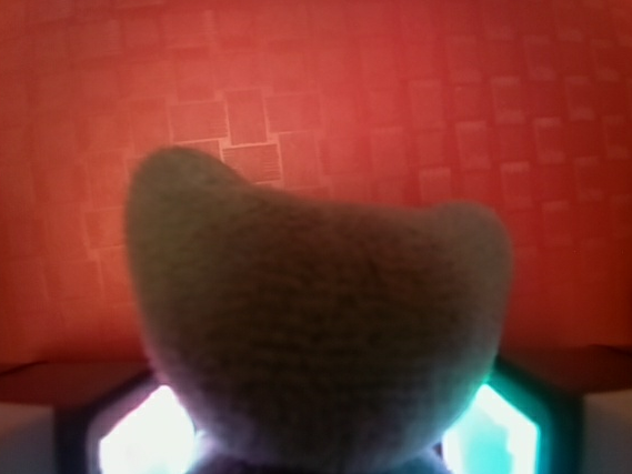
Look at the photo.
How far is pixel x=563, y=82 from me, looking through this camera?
approximately 7.4 centimeters
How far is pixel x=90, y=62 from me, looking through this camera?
approximately 6.7 centimeters
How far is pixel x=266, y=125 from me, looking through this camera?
approximately 6.9 centimeters
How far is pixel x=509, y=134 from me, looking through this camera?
approximately 7.2 centimeters
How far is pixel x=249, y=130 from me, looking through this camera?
approximately 6.9 centimeters
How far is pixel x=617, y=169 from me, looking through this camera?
approximately 7.5 centimeters
